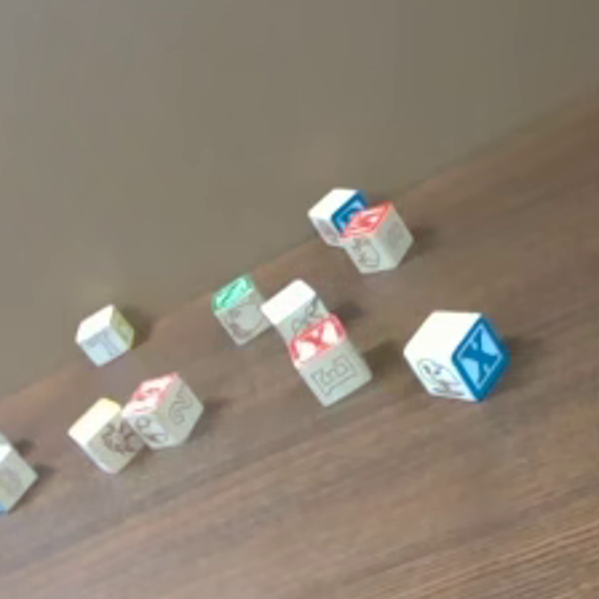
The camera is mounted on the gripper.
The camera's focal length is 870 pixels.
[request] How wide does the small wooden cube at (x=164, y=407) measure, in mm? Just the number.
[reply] 42
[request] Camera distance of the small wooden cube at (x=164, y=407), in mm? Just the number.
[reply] 517
